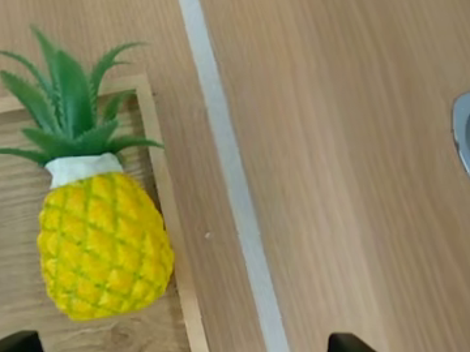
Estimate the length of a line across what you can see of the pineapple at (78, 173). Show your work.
Actual size ≈ 12.3 cm
Edge pixels: (46, 38), (113, 314)
Size in pixels = sqrt((113 - 46)^2 + (314 - 38)^2) = 284 px
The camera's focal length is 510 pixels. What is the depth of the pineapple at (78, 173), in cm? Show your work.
Depth = focal length * actual size / size in pixels = 510 * 12.3 / 284 = 22.1 cm
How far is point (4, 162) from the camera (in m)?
0.262
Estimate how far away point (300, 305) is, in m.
0.275
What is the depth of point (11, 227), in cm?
25.7
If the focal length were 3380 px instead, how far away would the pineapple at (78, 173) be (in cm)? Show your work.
Depth = focal length * actual size / size in pixels = 3380 * 12.3 / 284 = 146.4 cm
